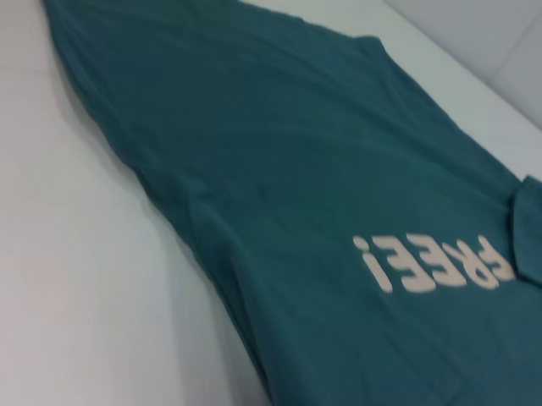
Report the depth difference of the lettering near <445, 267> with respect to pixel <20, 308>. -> 177 millimeters
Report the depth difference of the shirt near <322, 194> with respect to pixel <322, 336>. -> 125 millimeters
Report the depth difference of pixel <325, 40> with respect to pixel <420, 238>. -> 322 millimeters
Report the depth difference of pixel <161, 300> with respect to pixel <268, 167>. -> -141 millimeters
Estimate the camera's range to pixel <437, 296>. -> 374 millimeters
